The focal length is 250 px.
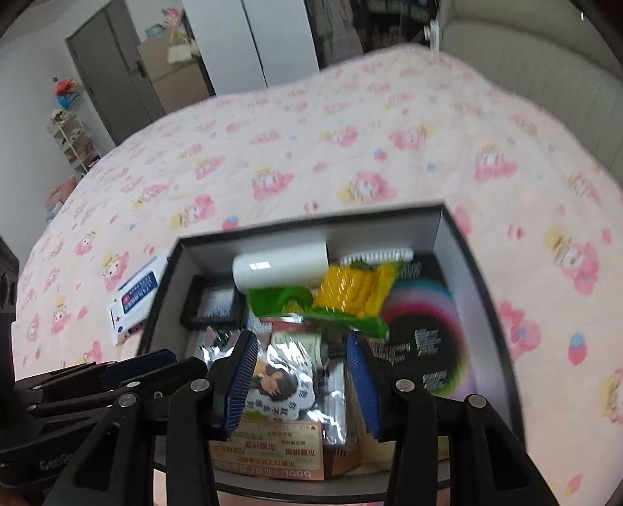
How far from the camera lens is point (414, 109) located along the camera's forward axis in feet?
1.589

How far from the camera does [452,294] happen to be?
0.765 feet

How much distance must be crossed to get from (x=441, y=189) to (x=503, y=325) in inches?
9.07

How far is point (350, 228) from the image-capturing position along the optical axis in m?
0.253

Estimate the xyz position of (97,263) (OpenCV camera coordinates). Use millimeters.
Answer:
(-461, 12, 405)

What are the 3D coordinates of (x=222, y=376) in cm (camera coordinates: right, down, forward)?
(-3.1, 4.3, 7.7)

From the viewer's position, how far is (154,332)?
0.199 meters

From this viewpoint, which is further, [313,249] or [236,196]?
[236,196]

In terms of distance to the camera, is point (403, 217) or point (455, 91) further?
point (455, 91)

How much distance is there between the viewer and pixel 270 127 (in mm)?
628

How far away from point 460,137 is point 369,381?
0.480m

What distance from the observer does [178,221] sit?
42.8 cm

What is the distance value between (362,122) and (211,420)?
2.043 ft

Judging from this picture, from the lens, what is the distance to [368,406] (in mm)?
73

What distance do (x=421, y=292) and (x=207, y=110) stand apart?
103.8 centimetres

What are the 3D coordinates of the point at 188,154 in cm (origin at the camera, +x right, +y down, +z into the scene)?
(-34.5, -28.6, 62.3)

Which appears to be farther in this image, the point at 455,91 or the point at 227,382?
the point at 455,91

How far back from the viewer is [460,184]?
33.9 centimetres

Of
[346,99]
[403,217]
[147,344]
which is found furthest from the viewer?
[346,99]

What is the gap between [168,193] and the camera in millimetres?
498

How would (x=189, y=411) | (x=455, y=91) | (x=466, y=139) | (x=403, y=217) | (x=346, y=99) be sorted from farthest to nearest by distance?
(x=346, y=99) → (x=455, y=91) → (x=466, y=139) → (x=403, y=217) → (x=189, y=411)

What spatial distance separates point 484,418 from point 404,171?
0.410m
